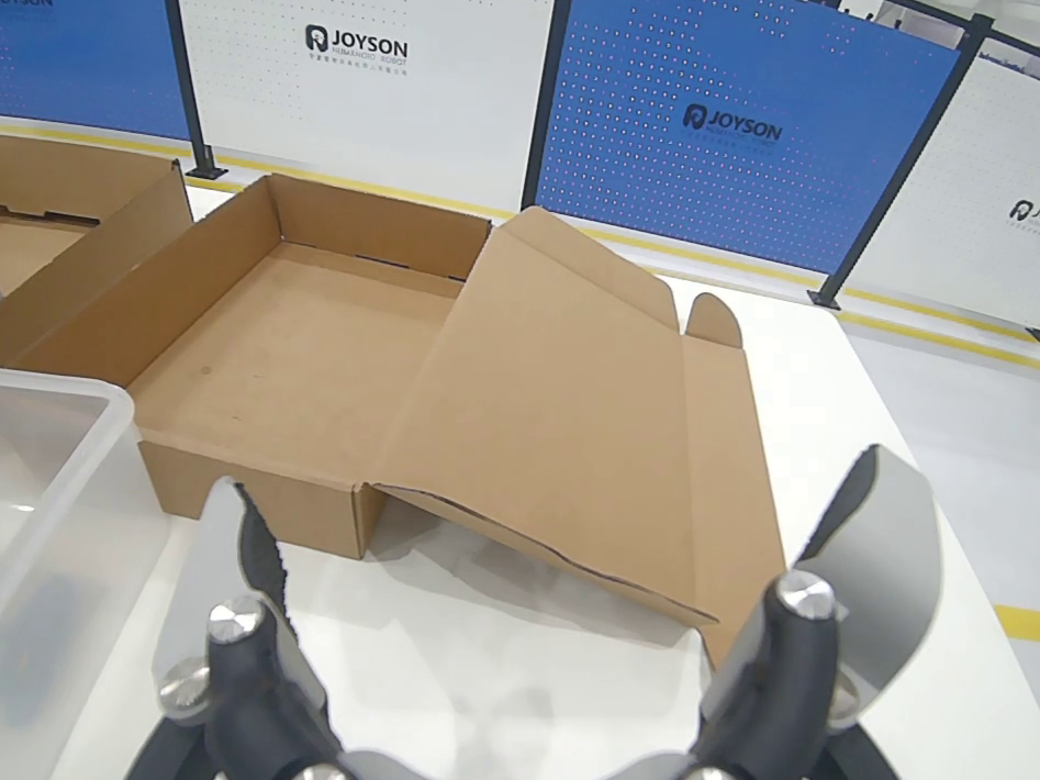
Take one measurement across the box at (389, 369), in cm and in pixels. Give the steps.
True size ≈ 48.3 cm
Edge pixels: (106, 292), (766, 473)
Size in the image = √((766 - 106)² + (473 - 292)²) = 684 px
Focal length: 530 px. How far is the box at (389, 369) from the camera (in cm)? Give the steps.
Depth = focal length · true size / size in the image = 530 · 48.3 / 684 = 37.4 cm
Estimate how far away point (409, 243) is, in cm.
49.5
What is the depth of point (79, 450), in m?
0.209
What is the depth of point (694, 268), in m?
2.397
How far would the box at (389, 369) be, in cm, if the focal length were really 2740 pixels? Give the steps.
Depth = focal length · true size / size in the image = 2740 · 48.3 / 684 = 193.5 cm
